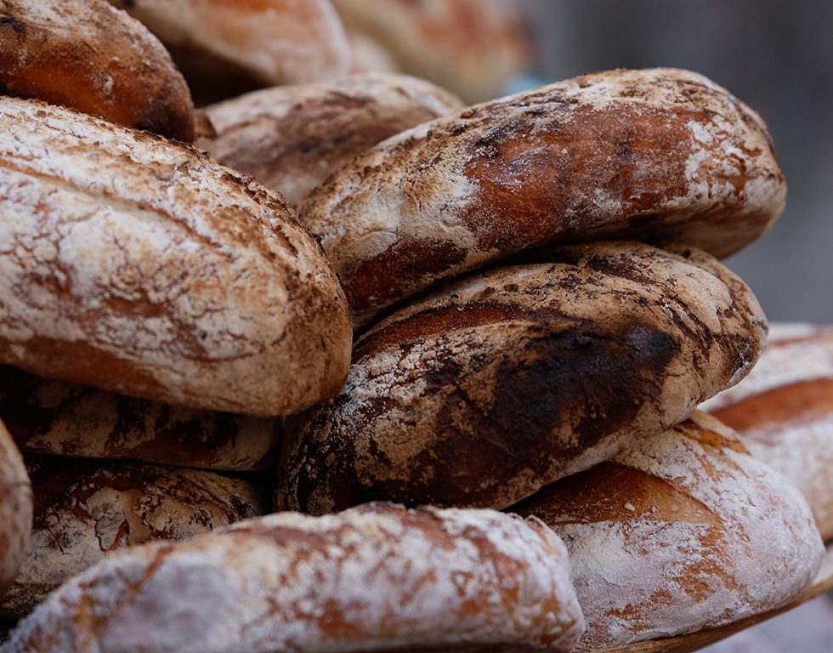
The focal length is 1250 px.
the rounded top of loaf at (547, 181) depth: 60.4 centimetres
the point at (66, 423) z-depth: 58.1 centimetres
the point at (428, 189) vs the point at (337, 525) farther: the point at (428, 189)
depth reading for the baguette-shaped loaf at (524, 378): 57.5 centimetres
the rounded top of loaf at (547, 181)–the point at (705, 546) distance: 19.4 centimetres
